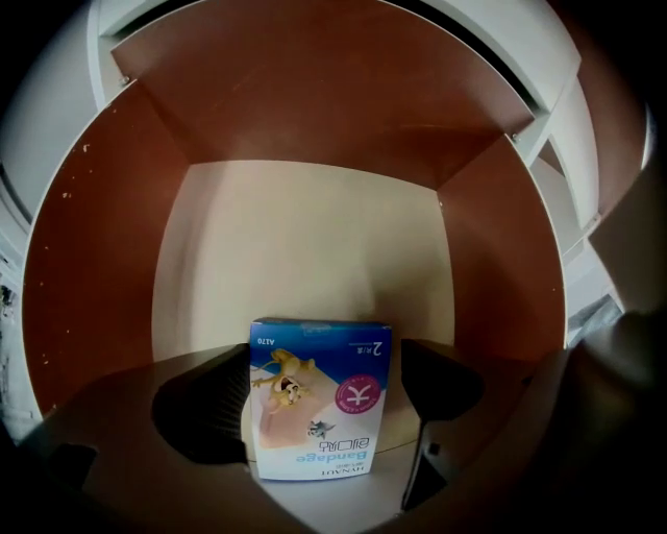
Guess how far the open drawer at [302, 229] is from the lens. Round it.
~12 centimetres

From the camera, how far is the spot at pixel [255, 218]? Round it.
~12 centimetres

Please tell me the depth of the spot at pixel [425, 266] as seen from the camera. Round it.
~13 centimetres

What's the camera depth reading for the spot at pixel [434, 150]? Round it.
~10 centimetres

